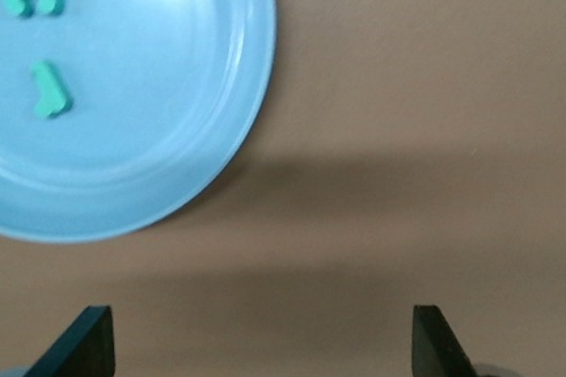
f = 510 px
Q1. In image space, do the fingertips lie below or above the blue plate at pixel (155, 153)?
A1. below

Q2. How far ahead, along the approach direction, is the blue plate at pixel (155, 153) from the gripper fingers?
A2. 8.2 centimeters

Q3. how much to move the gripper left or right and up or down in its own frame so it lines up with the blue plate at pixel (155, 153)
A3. left by 5.7 centimeters and up by 4.1 centimeters

